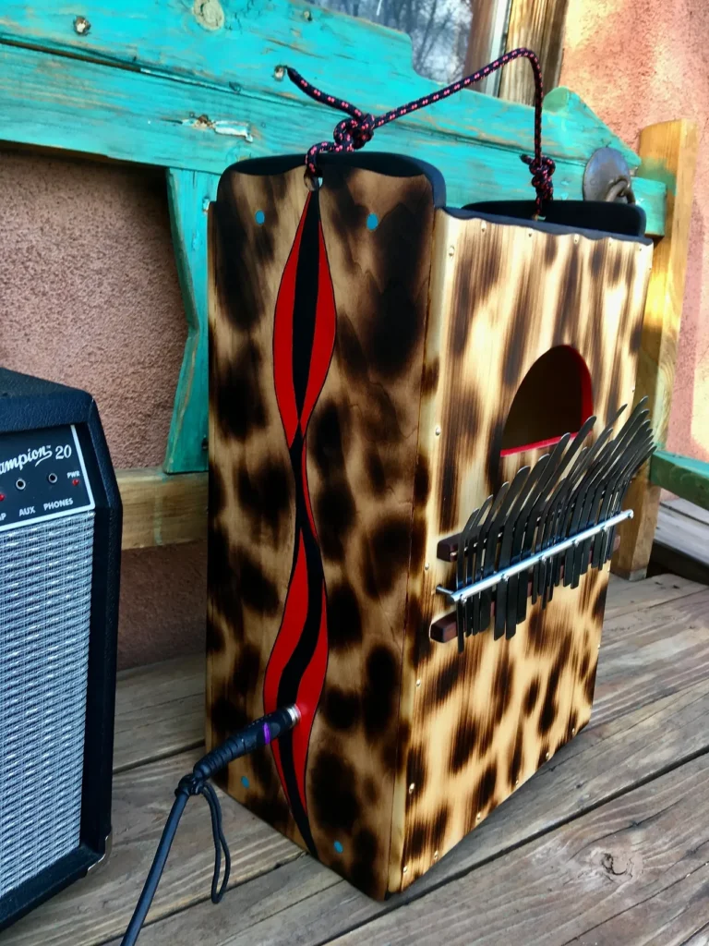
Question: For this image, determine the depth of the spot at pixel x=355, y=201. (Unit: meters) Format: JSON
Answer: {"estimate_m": 0.780}

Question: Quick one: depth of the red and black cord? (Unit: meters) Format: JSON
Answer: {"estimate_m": 0.835}

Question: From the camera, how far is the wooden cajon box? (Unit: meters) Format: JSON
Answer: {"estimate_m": 0.804}

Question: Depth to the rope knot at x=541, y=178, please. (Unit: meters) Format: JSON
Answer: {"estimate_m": 1.031}

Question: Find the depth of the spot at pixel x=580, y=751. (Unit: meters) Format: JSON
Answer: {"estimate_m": 1.071}

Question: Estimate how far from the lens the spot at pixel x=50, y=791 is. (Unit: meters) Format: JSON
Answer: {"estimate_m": 0.795}

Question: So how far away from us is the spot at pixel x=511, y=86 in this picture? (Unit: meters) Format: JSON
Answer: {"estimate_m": 1.425}

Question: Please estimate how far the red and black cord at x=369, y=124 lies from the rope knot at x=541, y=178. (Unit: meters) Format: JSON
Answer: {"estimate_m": 0.249}

